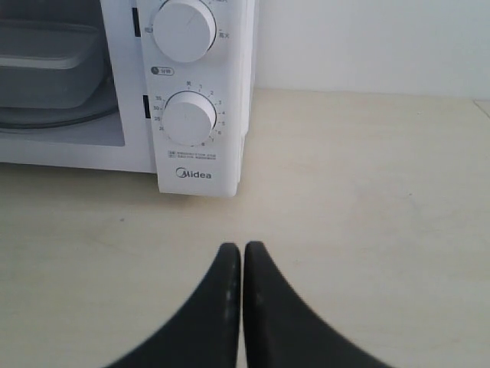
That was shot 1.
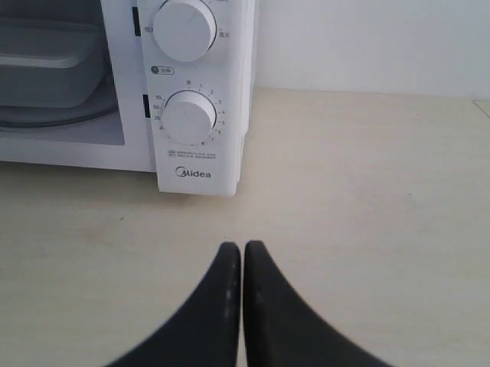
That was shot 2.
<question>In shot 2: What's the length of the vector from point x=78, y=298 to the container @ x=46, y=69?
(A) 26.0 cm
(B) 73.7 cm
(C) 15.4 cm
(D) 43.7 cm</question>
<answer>(A) 26.0 cm</answer>
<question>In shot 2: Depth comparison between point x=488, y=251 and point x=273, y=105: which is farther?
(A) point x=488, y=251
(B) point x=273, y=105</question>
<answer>(B) point x=273, y=105</answer>
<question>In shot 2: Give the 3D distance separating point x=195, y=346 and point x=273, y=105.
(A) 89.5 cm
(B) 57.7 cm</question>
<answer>(B) 57.7 cm</answer>
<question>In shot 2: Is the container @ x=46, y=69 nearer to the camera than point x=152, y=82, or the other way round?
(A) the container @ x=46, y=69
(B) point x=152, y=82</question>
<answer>(B) point x=152, y=82</answer>
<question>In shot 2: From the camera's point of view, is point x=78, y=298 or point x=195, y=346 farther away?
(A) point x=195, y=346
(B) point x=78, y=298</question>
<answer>(B) point x=78, y=298</answer>
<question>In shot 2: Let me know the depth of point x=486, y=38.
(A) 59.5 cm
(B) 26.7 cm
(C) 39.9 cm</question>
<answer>(A) 59.5 cm</answer>
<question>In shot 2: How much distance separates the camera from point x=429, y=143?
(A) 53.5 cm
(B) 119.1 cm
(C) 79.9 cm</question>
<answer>(A) 53.5 cm</answer>
